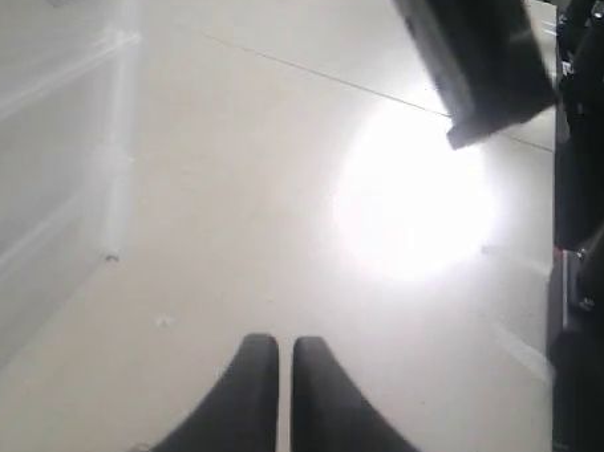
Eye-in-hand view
Operator: From the camera, how far is point (446, 220)? Use centimeters. Tell me briefly.
Robot: 50.3 cm, roughly.
Operator: Which of point (248, 176) or point (166, 378) is the shorter distance from the camera? Answer in a sentence.
Robot: That's point (166, 378).
Operator: What's the z-distance of point (592, 90) from the camera? Use centimeters. Answer in a sentence.
Robot: Point (592, 90) sits about 90.2 cm away.
